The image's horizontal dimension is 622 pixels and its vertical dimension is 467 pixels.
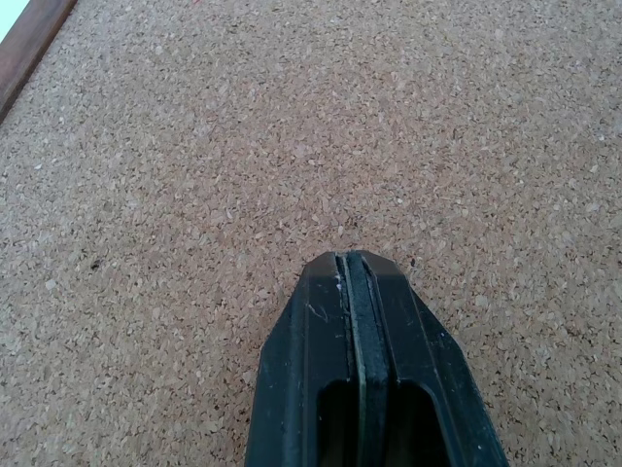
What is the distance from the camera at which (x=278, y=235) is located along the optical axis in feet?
0.363

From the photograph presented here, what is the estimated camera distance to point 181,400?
3.70 inches

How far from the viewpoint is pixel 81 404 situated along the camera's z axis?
3.74 inches

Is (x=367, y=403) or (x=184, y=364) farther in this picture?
(x=184, y=364)

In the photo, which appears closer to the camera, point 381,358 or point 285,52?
point 381,358

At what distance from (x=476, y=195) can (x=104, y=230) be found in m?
0.112

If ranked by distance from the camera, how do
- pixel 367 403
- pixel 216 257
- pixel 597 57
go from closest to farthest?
pixel 367 403 → pixel 216 257 → pixel 597 57

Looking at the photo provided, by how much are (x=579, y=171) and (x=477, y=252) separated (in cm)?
4.3

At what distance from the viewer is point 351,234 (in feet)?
0.359

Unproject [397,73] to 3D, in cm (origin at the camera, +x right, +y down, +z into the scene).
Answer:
(3.1, -5.7, 13.5)

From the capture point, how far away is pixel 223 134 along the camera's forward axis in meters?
0.128

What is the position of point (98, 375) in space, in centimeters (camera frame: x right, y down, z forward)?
(-5.4, 3.6, 9.8)

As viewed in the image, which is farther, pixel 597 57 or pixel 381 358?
pixel 597 57

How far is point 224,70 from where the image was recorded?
0.140 m

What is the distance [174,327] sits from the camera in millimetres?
102

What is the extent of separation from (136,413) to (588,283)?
0.395ft

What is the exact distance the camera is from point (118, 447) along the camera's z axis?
9.0 cm

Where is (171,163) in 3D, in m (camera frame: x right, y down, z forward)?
(-0.045, -0.023, 0.124)

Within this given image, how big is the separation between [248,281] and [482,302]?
0.205 ft

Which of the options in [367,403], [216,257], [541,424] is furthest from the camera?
[216,257]

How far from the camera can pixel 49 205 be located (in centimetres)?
12.1

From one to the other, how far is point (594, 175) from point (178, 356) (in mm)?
129
